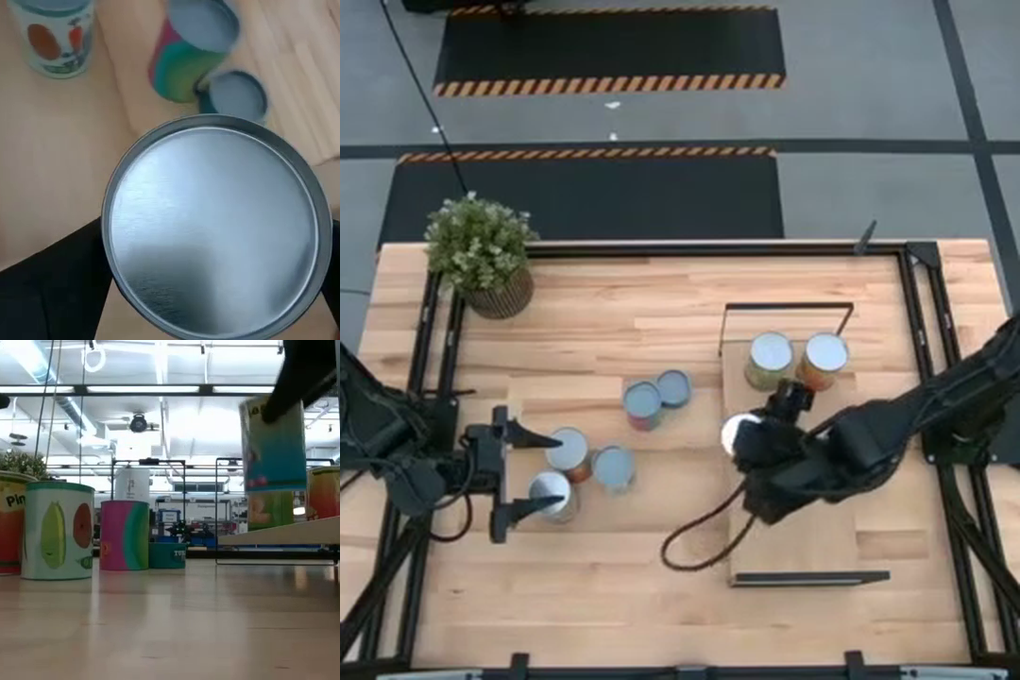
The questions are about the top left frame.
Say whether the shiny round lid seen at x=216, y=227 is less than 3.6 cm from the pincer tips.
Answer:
Yes
